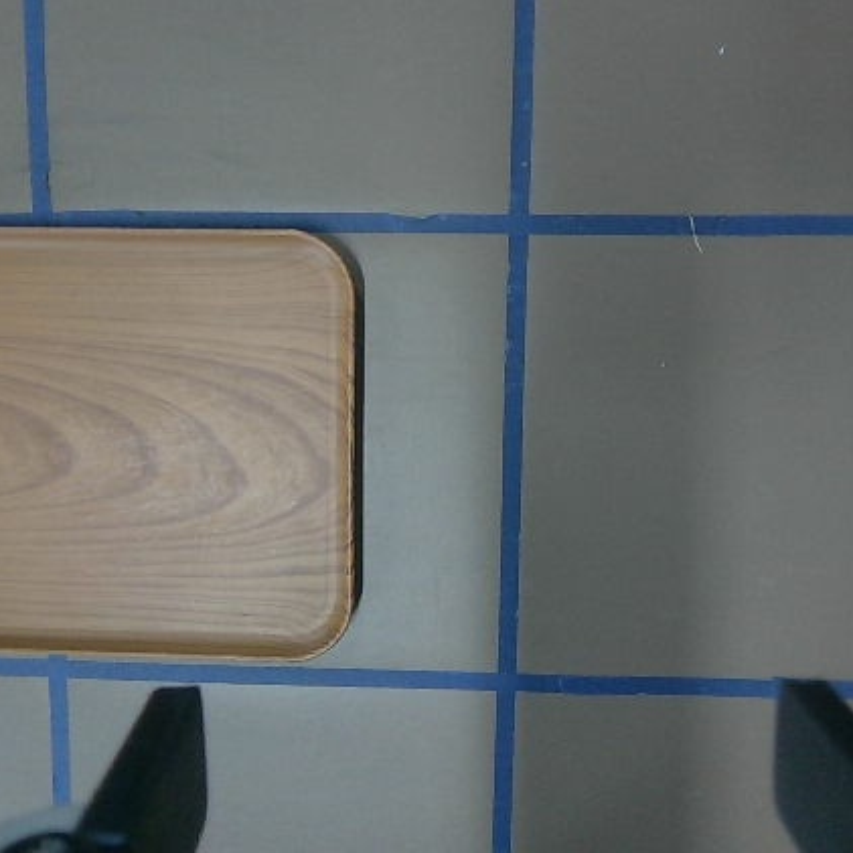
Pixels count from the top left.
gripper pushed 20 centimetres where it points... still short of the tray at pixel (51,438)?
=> yes
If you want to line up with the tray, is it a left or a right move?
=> left
